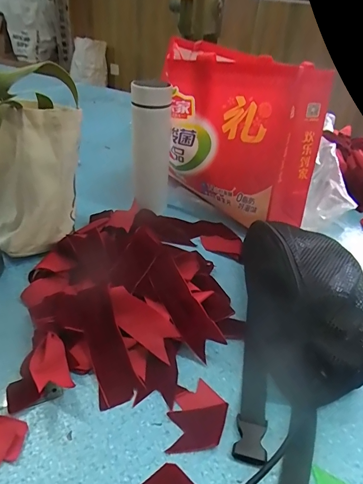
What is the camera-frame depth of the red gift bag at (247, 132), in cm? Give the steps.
Opposite edges: (270, 57), (236, 221)
Real size across the view: about 28.2 cm
Size in the image = sqrt((270 - 236)^2 + (221 - 57)^2) = 167 px
Focal length: about 360 px
Distance from the camera = focal length * real size / size in the image = 360 * 28.2 / 167 = 60.8 cm
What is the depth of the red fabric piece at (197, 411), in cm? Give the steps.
Opposite edges: (199, 379), (198, 451)
Real size across the view: about 6.9 cm
Size in the image = sqrt((199 - 198)^2 + (451 - 379)^2) = 72 px
Distance from the camera = focal length * real size / size in the image = 360 * 6.9 / 72 = 34.5 cm
